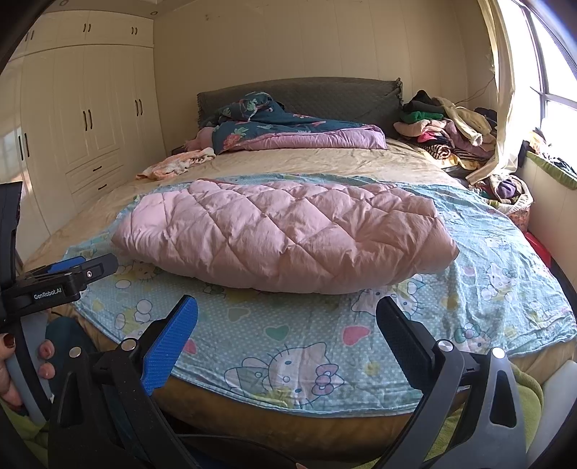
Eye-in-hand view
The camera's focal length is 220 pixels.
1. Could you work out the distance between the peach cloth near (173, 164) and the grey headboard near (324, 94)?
1.562 meters.
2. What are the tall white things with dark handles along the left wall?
Built-in wardrobe cabinets
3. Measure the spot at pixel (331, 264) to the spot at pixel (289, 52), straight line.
2.515 meters.
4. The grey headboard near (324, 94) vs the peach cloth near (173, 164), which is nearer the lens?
The peach cloth.
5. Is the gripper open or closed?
The gripper is open.
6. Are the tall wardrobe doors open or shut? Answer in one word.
Shut
